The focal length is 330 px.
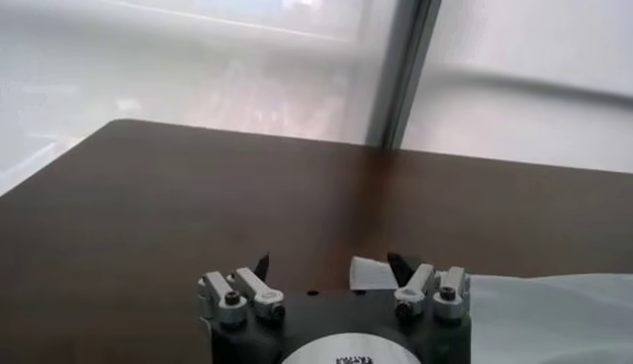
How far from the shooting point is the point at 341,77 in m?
0.728

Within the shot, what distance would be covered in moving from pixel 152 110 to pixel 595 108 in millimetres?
1074

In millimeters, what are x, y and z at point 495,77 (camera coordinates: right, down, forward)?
(421, -251, 769)

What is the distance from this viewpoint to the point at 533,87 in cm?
78.8

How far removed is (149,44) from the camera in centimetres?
63.5

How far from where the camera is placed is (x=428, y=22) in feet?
2.316

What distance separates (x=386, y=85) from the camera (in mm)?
750

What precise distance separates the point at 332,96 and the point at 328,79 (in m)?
0.039

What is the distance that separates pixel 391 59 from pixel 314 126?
22.8 centimetres

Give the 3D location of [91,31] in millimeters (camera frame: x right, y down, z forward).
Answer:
(-427, -286, 606)

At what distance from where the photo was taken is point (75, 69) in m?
0.630

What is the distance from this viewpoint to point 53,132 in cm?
67.0

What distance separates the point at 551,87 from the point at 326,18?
22.78 inches

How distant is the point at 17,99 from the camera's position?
632 mm

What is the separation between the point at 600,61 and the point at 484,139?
0.318 meters

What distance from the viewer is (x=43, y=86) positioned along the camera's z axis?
63.1 cm

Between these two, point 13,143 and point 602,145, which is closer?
point 13,143

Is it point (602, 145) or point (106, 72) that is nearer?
point (106, 72)

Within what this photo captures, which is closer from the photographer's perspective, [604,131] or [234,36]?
[234,36]

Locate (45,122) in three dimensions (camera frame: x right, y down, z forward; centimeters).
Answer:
(-55.9, -12.5, 65.9)

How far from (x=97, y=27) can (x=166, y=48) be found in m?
0.122
